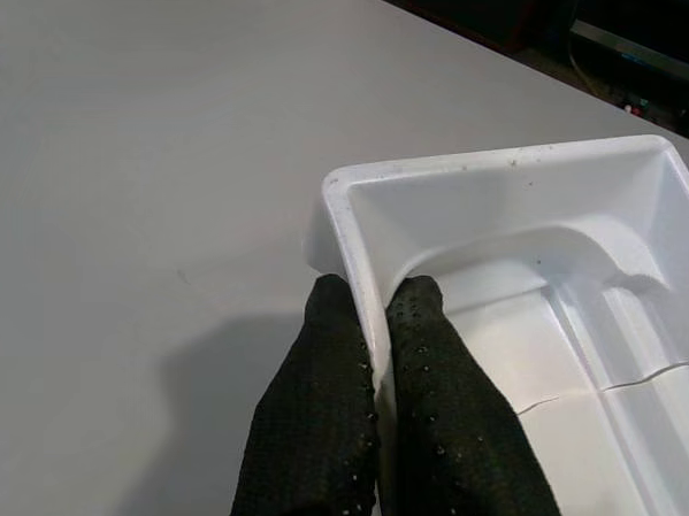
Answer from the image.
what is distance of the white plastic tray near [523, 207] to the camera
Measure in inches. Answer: 4.3 in
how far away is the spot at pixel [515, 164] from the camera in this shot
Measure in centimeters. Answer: 9.8 cm
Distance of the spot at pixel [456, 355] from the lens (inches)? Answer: 2.7 in
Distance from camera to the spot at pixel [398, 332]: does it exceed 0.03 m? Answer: Yep
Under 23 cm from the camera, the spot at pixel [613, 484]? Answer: Yep
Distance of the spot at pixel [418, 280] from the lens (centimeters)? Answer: 9.1 cm
